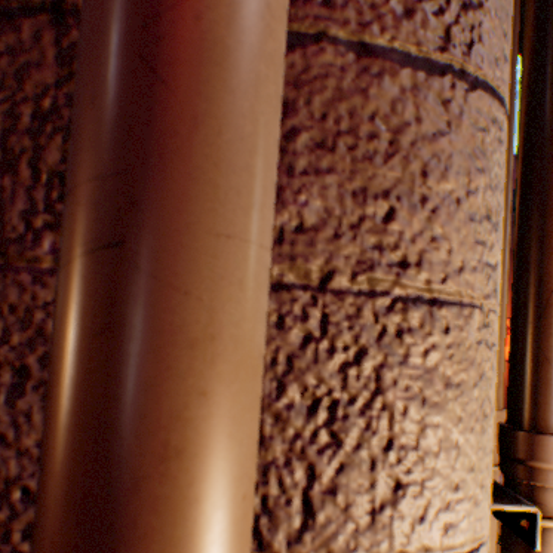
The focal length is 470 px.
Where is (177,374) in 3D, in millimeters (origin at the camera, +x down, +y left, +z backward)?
(78, 76, -372)

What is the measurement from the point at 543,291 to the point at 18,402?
1135 mm

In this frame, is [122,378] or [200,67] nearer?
[122,378]

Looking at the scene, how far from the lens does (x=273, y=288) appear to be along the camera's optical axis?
0.72 metres

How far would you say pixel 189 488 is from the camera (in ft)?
1.19

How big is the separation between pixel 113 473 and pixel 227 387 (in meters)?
0.11

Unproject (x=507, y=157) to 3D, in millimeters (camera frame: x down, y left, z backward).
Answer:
(-431, -860, -1740)

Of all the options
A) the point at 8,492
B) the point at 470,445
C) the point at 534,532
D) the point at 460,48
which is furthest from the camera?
the point at 534,532

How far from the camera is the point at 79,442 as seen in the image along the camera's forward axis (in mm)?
367

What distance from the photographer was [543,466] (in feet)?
3.43

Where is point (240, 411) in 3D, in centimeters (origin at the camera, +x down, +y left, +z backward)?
(12, 3, -40)

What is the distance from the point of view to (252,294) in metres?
0.42

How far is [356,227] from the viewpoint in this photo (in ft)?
2.42

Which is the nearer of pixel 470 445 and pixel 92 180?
pixel 92 180

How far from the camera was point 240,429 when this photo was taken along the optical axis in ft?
1.32

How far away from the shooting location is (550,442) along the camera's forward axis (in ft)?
3.43

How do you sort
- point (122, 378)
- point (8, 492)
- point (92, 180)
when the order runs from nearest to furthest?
point (122, 378), point (92, 180), point (8, 492)

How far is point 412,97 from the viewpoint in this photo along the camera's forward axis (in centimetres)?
78

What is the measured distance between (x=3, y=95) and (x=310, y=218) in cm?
49

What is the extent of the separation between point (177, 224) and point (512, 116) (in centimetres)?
178

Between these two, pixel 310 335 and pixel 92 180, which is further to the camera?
pixel 310 335

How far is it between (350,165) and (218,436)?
50cm

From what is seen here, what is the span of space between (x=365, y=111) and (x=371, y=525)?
0.64 meters
